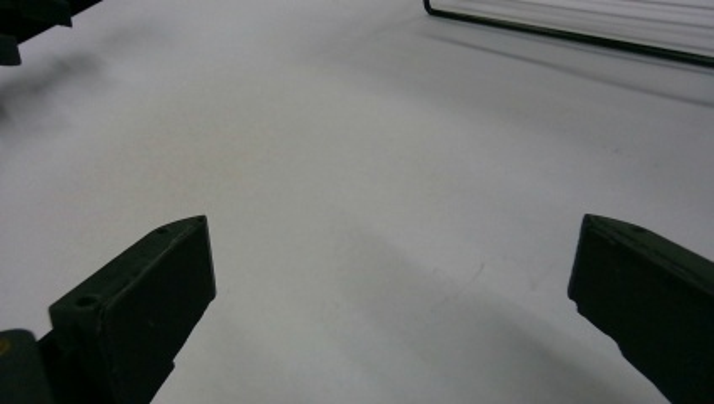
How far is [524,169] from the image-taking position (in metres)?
0.157

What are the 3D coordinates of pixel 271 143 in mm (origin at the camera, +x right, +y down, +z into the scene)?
(-49, -33, 211)

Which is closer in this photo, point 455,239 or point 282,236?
point 455,239

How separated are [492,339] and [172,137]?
0.224m

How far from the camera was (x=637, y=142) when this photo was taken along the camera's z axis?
15.1cm

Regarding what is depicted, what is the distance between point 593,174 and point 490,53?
0.328 ft

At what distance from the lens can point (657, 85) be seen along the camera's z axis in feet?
0.547

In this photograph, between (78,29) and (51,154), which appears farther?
(78,29)

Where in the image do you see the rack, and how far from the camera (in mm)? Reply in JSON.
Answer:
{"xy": [571, 29], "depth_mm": 206}

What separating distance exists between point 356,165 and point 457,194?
5.3 cm

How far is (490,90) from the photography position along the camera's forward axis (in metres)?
0.192

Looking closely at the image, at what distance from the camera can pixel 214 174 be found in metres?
0.207

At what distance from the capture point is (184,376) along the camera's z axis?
0.139 m

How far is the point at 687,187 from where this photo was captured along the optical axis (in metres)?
0.134

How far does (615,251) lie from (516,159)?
9.4 cm

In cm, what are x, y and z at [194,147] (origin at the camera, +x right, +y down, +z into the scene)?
(-10.1, -3.4, 22.8)

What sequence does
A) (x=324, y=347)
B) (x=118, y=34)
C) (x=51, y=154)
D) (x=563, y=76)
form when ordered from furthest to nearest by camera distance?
(x=118, y=34) > (x=51, y=154) > (x=563, y=76) > (x=324, y=347)

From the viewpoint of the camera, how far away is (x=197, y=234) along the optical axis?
8.3 centimetres
